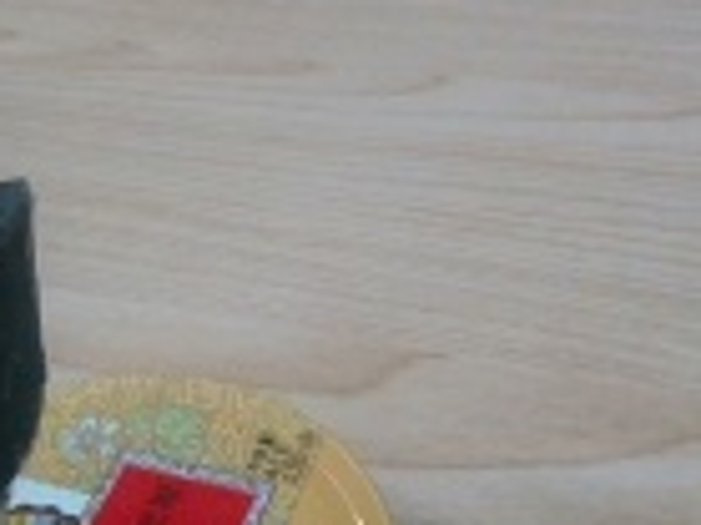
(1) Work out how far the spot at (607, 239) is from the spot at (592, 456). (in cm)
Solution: 5.7 cm
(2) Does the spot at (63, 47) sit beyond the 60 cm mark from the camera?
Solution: no
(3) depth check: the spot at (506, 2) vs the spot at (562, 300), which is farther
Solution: the spot at (506, 2)
